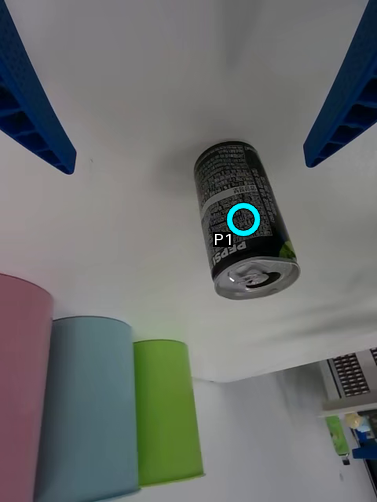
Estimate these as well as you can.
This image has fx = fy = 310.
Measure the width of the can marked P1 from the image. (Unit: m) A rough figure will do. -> 0.05
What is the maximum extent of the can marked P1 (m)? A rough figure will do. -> 0.11
